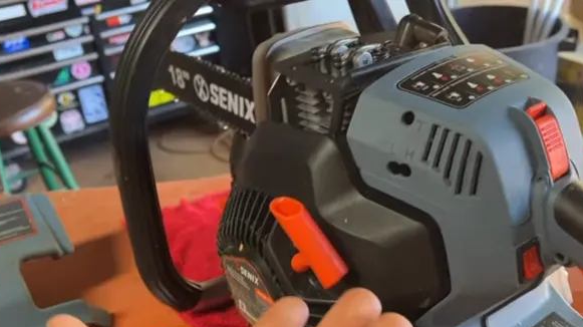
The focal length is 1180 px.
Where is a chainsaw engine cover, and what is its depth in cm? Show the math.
Location: (340, 218)
Opposite edges: (232, 190), (449, 286)
Apparent size = √((449 - 232)² + (286 - 190)²) = 237 px
Actual size ≈ 17.0 cm
Distance = focal length · actual size / apparent size = 1180 · 17.0 / 237 = 84.6 cm
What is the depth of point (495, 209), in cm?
77.5
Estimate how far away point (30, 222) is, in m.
1.072
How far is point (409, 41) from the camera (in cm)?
89.7
